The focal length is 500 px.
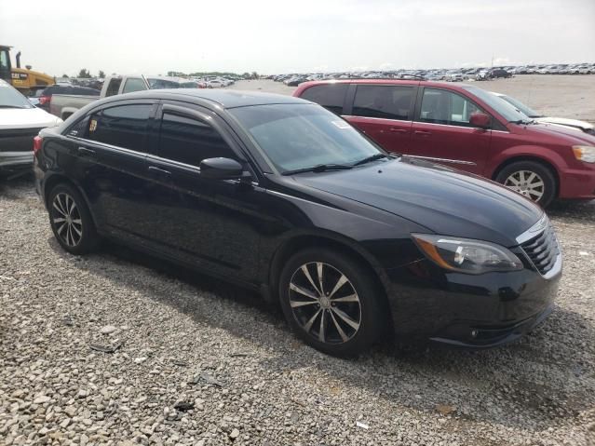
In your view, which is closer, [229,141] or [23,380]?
[23,380]

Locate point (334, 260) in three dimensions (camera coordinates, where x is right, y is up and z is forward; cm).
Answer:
(23, -23, 304)

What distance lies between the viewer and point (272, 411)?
107 inches

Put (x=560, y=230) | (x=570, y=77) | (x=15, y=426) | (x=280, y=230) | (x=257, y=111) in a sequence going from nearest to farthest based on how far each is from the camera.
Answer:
(x=15, y=426)
(x=280, y=230)
(x=257, y=111)
(x=560, y=230)
(x=570, y=77)

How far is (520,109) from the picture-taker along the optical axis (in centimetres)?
893

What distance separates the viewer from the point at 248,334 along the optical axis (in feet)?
11.5

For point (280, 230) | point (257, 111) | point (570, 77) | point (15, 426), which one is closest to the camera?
point (15, 426)

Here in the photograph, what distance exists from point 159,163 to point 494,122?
504 cm

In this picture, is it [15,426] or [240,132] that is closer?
[15,426]

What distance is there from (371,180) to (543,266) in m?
1.21

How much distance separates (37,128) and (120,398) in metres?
6.61

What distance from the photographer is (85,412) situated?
8.66 feet

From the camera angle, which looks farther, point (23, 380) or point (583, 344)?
point (583, 344)

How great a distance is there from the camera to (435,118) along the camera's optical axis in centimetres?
733

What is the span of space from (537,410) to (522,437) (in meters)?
0.28

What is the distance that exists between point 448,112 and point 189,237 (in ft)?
16.1

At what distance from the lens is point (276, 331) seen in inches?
140

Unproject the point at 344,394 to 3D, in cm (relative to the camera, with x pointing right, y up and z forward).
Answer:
(27, -99, 287)

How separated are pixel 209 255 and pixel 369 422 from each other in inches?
67.4

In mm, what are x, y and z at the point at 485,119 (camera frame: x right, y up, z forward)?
(2627, 1444, 6933)

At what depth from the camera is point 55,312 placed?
12.2 feet

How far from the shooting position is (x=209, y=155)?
3.69 m

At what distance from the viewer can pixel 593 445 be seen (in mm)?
2509
